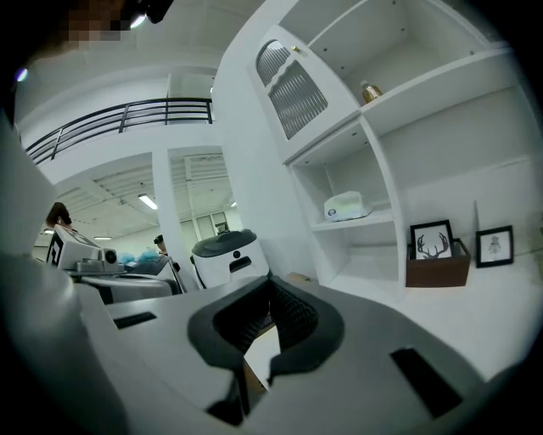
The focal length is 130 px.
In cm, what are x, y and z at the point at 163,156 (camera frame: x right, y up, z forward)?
(-143.5, 77.9, 131.2)

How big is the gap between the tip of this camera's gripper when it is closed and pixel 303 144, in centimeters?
38.4

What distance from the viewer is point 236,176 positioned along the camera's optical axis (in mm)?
1530

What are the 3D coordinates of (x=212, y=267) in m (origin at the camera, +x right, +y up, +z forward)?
(-0.392, -0.343, 0.774)

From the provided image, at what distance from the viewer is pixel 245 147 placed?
1.184 meters

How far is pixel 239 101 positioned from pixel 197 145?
93.0cm

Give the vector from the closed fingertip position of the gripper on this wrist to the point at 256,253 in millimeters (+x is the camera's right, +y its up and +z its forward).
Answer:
(-108, -239, 850)

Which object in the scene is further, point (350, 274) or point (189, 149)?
point (189, 149)

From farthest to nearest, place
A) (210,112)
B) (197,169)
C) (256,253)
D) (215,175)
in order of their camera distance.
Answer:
(215,175), (197,169), (210,112), (256,253)

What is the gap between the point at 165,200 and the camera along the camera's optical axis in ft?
4.237

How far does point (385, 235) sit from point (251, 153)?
1.165m

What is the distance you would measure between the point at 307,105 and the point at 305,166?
0.218 metres

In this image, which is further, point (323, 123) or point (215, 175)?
point (215, 175)

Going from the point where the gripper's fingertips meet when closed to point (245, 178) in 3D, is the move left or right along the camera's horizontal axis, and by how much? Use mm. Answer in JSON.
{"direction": "left", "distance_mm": 273}

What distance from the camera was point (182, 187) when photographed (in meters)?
2.869

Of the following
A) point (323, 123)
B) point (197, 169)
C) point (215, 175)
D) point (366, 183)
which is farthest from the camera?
point (215, 175)

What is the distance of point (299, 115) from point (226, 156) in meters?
1.638

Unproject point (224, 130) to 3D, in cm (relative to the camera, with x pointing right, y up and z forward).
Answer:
(-67.3, 121.3, 157.4)

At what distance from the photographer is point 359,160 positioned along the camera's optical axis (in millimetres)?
433

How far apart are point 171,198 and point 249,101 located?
1382 mm

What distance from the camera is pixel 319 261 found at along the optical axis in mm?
449

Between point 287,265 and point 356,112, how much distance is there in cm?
107.4

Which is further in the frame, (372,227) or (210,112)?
(210,112)

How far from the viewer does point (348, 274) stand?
448 mm

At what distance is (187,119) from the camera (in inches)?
68.20

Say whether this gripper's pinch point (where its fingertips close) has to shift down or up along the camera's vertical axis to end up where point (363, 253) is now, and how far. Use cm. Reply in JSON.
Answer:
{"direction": "down", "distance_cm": 12.0}

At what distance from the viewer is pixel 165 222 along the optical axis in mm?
1254
